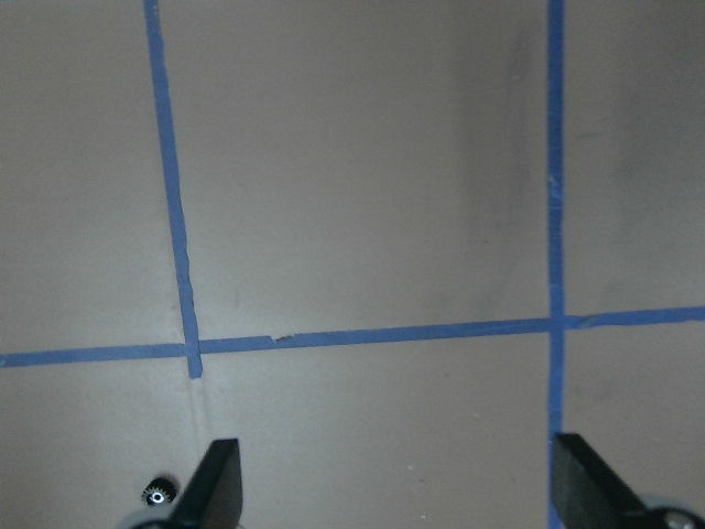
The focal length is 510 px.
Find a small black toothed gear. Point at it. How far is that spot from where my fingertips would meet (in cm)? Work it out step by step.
Where the fingertips would meet: at (392, 449), depth ≈ 16.0 cm
Small black toothed gear: at (160, 493), depth ≈ 36.7 cm
Forward = object depth − fingertip depth = 36.7 − 16.0 = 20.7 cm
Right of the fingertips ≈ -15.1 cm
Down from the fingertips ≈ 10.6 cm
Distance = √(forward² + right² + down²) = √(20.7² + (-15.1)² + 10.6²) = 27.7 cm
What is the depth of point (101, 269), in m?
0.345
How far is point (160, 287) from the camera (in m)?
0.346
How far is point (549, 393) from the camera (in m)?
0.349
